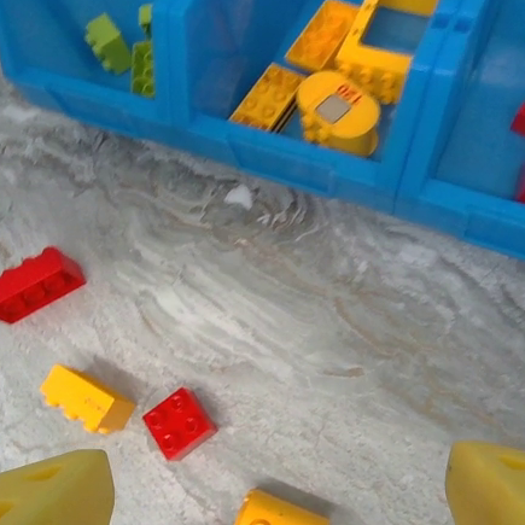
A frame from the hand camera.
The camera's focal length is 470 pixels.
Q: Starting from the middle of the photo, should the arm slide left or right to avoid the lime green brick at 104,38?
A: right
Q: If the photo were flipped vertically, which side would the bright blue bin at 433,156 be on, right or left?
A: right
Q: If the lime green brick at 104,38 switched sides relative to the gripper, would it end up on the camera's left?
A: no
